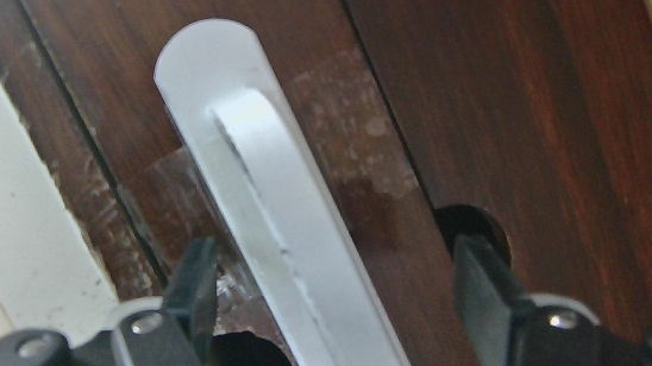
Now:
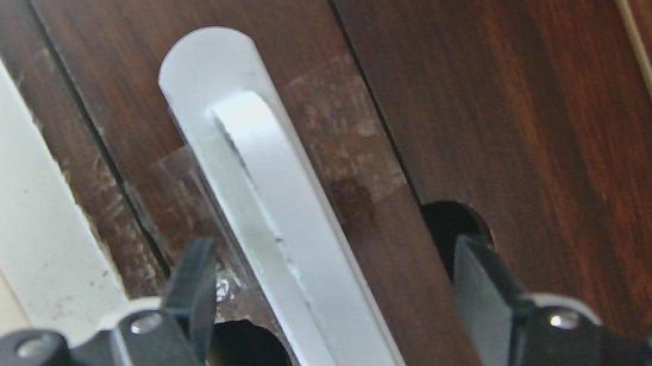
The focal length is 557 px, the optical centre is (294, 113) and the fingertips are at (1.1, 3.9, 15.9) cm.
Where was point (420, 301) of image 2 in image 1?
[432, 310]
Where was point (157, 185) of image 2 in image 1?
[153, 190]
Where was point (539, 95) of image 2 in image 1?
[559, 93]
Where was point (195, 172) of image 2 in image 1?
[194, 176]
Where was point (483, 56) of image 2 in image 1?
[501, 50]
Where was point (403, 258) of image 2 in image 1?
[415, 265]
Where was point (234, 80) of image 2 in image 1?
[235, 76]
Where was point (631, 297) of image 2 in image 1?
[651, 306]
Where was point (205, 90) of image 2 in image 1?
[204, 88]
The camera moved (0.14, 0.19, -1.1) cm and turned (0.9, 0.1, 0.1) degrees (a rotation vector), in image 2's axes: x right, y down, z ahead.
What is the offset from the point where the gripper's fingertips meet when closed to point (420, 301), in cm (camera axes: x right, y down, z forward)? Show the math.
Same point in image 1: (432, 310)
Lens distortion: small
With the camera's turn undone = (432, 310) rotated by (-0.9, -0.1, -0.1) degrees = (432, 320)
Disparity in y = 320 - 301 = 19 px
Pixels from centre = 320 - 113 = 207 px
Depth = (focal length * move down - pixels from centre * move ahead) / disparity = (557 * 0.19 - 207 * (-1.1)) / 19 = (105.83 - (-227.7)) / 19 = 333.53 / 19 = 17.6 cm
Right of the camera = (x - centre x) * depth / focal length = (420 - 294) * 17.6 / 557 = 4.0 cm
Down from the camera = (y - centre y) * depth / focal length = (301 - 113) * 17.6 / 557 = 5.9 cm
From the fingertips = (right, down, depth) - fingertips = (4.0, 5.9, 17.6) - (1.1, 3.9, 15.9) = (2.9, 2.0, 1.7) cm
Between the fingers? no
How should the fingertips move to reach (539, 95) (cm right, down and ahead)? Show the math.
Same point in image 1: (559, 93)
Lens distortion: small
With the camera's turn undone = (559, 93) rotated by (-0.9, -0.1, -0.1) degrees = (558, 101)
Disparity in x = 558 - 539 = 19 px
Pixels from centre = 558 - 294 = 264 px
Depth = (focal length * move right - pixels from centre * move ahead) / disparity = (557 * 0.14 - 264 * (-1.1)) / 19 = (77.98 - (-290.4)) / 19 = 368.38 / 19 = 19.4 cm
Right of the camera = (x - centre x) * depth / focal length = (539 - 294) * 19.4 / 557 = 8.5 cm
Down from the camera = (y - centre y) * depth / focal length = (95 - 113) * 19.4 / 557 = -0.6 cm
From the fingertips = (right, down, depth) - fingertips = (8.5, -0.6, 19.4) - (1.1, 3.9, 15.9) = (7.4, -4.5, 3.5) cm
Between the fingers? no
